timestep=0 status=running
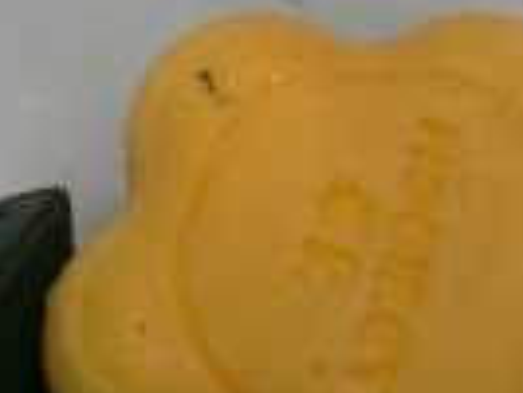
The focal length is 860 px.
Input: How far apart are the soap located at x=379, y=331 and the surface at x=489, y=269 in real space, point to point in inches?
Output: ~0.5 in
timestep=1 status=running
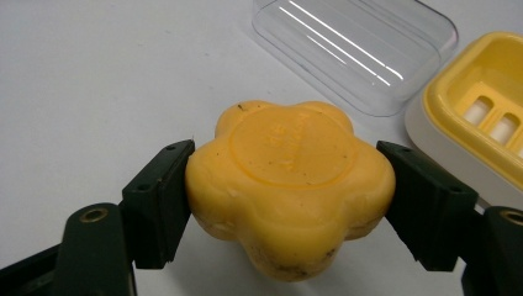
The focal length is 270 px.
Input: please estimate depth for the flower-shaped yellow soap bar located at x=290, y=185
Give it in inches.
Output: 2.7 in or so.
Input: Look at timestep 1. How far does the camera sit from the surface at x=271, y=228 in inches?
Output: It's 2.5 in away.
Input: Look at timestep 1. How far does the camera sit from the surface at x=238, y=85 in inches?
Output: I'd estimate 6.9 in.
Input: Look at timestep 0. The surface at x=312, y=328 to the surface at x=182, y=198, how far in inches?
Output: It's about 0.7 in.
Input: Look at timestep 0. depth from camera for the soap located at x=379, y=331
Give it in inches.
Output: Maybe 2.9 in.
